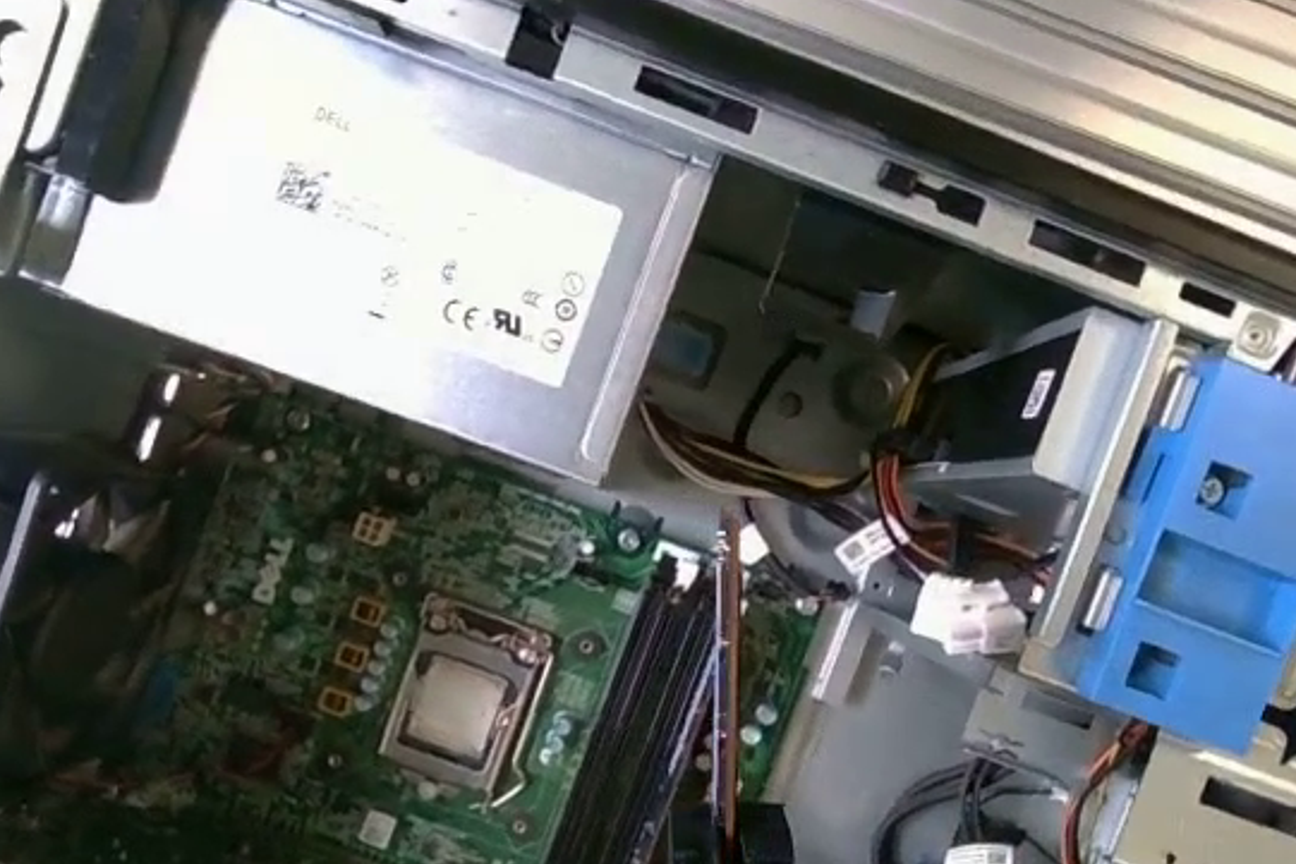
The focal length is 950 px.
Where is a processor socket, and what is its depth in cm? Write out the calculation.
Position in the image: (461, 719)
Opposite edges: (438, 778), (493, 615)
Span in pixels = √((493 − 438)² + (778 − 615)²) = 172 px
Actual span ≈ 6.6 cm
Depth = focal length × actual span / span in pixels = 950 × 6.6 / 172 = 36.5 cm
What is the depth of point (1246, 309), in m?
0.210
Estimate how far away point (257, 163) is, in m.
0.210
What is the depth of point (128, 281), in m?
0.211
